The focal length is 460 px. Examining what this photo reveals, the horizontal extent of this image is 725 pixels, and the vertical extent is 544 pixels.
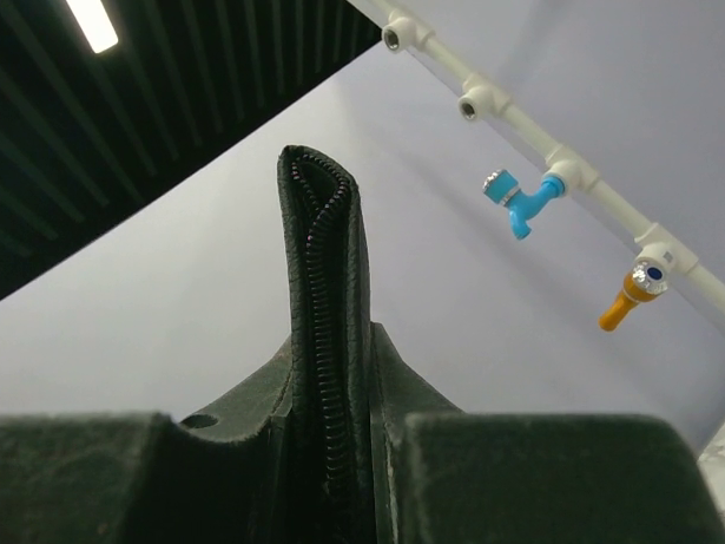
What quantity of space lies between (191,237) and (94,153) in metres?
2.149

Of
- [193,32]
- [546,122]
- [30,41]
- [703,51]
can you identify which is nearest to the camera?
[703,51]

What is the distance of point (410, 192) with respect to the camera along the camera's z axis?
2.847ft

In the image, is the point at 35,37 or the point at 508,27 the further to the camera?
the point at 35,37

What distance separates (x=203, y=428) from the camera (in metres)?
0.070

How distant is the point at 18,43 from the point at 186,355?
1.992 metres

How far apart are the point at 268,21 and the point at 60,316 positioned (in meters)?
2.678

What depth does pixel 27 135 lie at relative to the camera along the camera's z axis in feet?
7.087

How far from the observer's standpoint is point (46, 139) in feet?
7.338

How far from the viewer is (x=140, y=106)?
2541mm

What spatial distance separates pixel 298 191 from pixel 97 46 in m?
2.370

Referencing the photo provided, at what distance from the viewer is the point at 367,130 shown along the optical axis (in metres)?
0.905

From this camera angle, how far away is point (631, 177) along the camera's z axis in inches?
30.47

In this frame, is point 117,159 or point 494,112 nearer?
point 494,112

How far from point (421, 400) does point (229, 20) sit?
10.013 ft

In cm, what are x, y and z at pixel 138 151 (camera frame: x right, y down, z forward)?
(-132.0, -70.9, 271.2)

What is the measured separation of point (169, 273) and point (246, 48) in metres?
2.547

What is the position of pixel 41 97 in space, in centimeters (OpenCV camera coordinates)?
(-148.0, -80.5, 211.5)

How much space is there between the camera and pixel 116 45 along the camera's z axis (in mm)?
2227

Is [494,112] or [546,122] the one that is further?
[546,122]

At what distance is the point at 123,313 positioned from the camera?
738 mm

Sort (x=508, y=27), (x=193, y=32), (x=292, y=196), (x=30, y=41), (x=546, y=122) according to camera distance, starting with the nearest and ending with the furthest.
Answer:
(x=292, y=196)
(x=508, y=27)
(x=546, y=122)
(x=30, y=41)
(x=193, y=32)

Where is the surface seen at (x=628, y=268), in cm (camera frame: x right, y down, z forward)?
(49.8, -0.7, 85.9)
